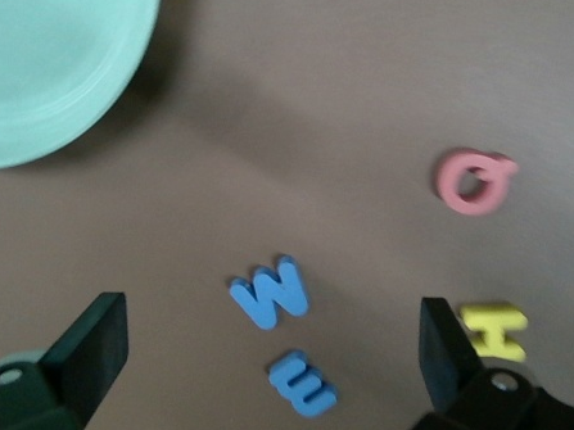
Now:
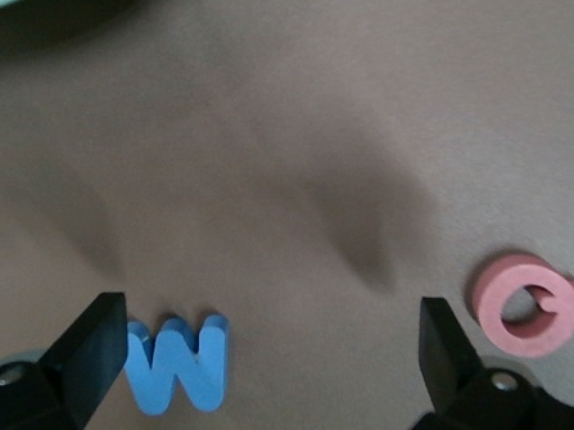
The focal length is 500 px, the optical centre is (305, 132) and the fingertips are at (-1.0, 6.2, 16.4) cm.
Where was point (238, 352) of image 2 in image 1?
[307, 274]
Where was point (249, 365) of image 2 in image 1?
[316, 279]
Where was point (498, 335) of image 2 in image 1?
[459, 205]
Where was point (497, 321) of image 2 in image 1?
[455, 197]
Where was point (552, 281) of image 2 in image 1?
[484, 162]
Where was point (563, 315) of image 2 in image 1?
[497, 180]
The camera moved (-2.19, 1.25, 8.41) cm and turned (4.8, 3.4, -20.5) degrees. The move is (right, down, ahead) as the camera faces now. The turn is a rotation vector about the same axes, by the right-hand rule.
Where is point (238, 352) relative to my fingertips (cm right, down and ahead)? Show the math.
Match in image 1: (307, 274)
Lens distortion: small
With the camera's turn undone = (307, 274) rotated by (-4.8, -3.4, 20.5) degrees = (218, 306)
Disparity in y = 306 - 352 = -46 px
Pixels from centre = 306 - 132 = 174 px
Depth = (focal length · move down - pixels from centre · move ahead) / disparity = (500 · 1.25 - 174 · 8.41) / (-46) = (625 - 1463.34) / (-46) = -838.34 / (-46) = 18.2 cm
Right of the camera = (x - centre x) · depth / focal length = (238 - 305) · 18.2 / 500 = -2.4 cm
Down from the camera = (y - centre y) · depth / focal length = (352 - 132) · 18.2 / 500 = 8.0 cm
From the fingertips = (right, down, depth) - fingertips = (-2.4, 8.0, 18.2) - (-1.0, 6.2, 16.4) = (-1.4, 1.8, 1.8) cm
Between the fingers? no
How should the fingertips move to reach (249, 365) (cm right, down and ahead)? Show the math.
Match in image 1: (316, 279)
Lens distortion: small
With the camera's turn undone = (316, 279) rotated by (-4.8, -3.4, 20.5) degrees = (225, 314)
Disparity in y = 314 - 365 = -51 px
Pixels from centre = 314 - 132 = 182 px
Depth = (focal length · move down - pixels from centre · move ahead) / disparity = (500 · 1.25 - 182 · 8.41) / (-51) = (625 - 1530.62) / (-51) = -905.62 / (-51) = 17.8 cm
Right of the camera = (x - centre x) · depth / focal length = (249 - 305) · 17.8 / 500 = -2.0 cm
Down from the camera = (y - centre y) · depth / focal length = (365 - 132) · 17.8 / 500 = 8.3 cm
From the fingertips = (right, down, depth) - fingertips = (-2.0, 8.3, 17.8) - (-1.0, 6.2, 16.4) = (-1.0, 2.1, 1.4) cm
Between the fingers? no
